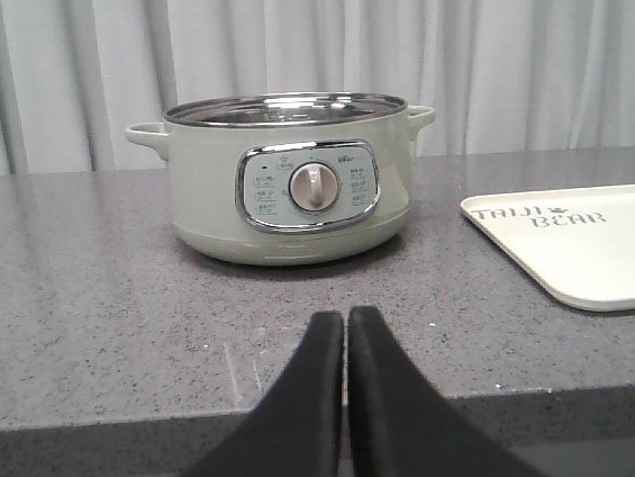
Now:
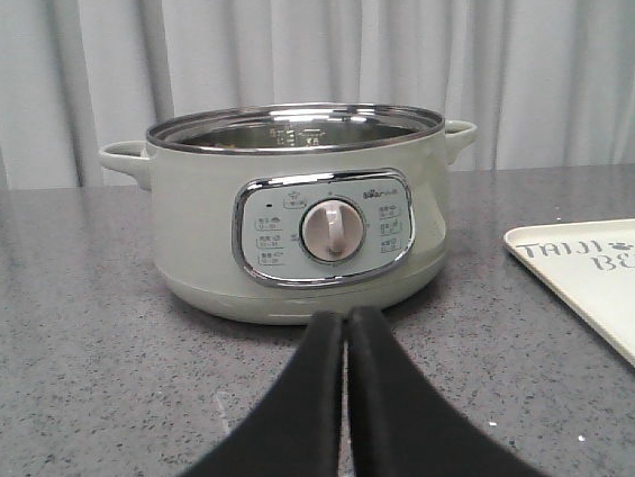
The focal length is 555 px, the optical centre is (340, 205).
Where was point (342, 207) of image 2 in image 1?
[321, 169]
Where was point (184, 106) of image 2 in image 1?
[187, 98]
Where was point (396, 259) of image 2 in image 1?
[364, 211]
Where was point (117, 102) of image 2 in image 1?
[127, 95]
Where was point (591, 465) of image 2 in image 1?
[499, 346]
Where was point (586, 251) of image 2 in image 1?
[527, 214]
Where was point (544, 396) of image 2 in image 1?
[474, 308]
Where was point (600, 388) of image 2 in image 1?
[517, 303]
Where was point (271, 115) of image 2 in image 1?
[265, 102]
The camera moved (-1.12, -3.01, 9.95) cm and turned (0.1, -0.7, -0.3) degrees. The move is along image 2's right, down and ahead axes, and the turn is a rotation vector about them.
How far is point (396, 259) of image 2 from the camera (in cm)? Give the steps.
In image 1: (364, 211)
Lens distortion: small
With the camera's turn undone = (364, 211) rotated by (-0.1, 0.7, 0.3) degrees = (371, 212)
Parallax in y = 212 - 259 = -47 px
Pixels from centre = 212 - 205 = 7 px
Depth = (focal length * move down - pixels from centre * move ahead) / parallax = (555 * (-3.01) - 7 * 9.95) / (-47) = (-1670.55 - 69.65) / (-47) = -1740.2 / (-47) = 37.0 cm
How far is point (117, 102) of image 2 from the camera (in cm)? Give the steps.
In image 1: (127, 95)
Lens distortion: small
With the camera's turn undone = (127, 95) rotated by (-0.1, 0.7, 0.3) degrees = (135, 95)
Parallax in x = 135 - 117 = 18 px
Pixels from centre = 135 - 340 = -205 px
Depth = (focal length * move right - pixels from centre * move ahead) / parallax = (555 * (-1.12) - (-205) * 9.95) / 18 = (-621.6 - (-2039.75)) / 18 = 1418.15 / 18 = 78.8 cm
